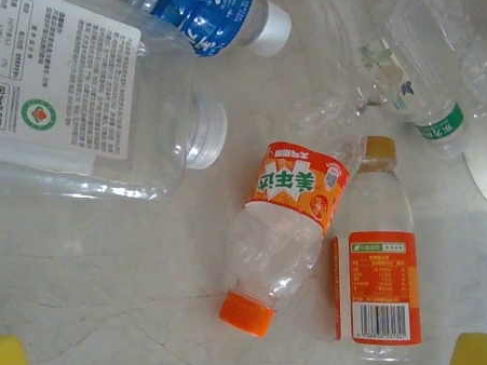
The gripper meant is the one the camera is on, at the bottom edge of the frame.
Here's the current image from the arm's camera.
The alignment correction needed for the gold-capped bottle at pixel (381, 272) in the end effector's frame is 98 millimeters to the right and 98 millimeters down.
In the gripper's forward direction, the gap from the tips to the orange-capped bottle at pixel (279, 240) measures 135 millimeters.
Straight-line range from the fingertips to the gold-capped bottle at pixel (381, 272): 216 millimeters.
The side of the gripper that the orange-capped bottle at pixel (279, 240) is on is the right.
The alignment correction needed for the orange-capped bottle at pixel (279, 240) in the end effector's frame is 24 millimeters to the right and 54 millimeters down.
